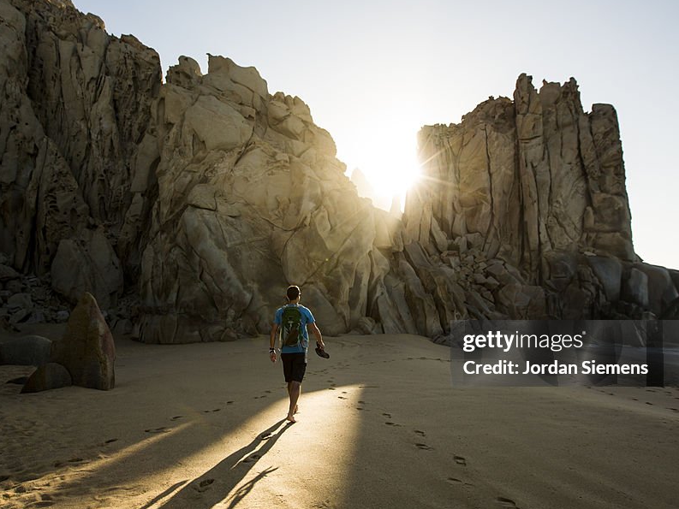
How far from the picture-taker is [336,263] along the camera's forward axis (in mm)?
17264

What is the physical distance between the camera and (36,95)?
22.4 metres

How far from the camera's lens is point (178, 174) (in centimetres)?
1837

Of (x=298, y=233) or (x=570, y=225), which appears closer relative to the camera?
(x=298, y=233)

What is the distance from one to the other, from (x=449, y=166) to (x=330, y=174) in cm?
1778

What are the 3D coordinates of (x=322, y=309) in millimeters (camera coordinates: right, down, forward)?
(-659, 2293, 16433)

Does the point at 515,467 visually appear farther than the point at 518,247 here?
No

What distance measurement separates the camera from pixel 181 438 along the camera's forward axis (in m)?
4.63

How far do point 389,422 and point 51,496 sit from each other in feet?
11.3

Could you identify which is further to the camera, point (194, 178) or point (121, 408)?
point (194, 178)

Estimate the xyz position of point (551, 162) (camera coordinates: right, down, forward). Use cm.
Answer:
(1693, -735, 2993)

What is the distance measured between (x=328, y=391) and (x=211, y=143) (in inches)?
578

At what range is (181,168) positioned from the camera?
18420 millimetres

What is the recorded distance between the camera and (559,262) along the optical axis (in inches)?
1058

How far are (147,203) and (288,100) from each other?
9.54 m

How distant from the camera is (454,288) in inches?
885

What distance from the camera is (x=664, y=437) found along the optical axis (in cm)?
438

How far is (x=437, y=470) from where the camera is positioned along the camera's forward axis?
3501mm

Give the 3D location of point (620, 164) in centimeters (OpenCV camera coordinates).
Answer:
(2181, -697, 2885)

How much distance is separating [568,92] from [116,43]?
33025 mm

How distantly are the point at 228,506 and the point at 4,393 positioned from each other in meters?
6.06

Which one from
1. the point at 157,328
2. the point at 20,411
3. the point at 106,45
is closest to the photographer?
the point at 20,411

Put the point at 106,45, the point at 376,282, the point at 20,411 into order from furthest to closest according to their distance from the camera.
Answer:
the point at 106,45 → the point at 376,282 → the point at 20,411
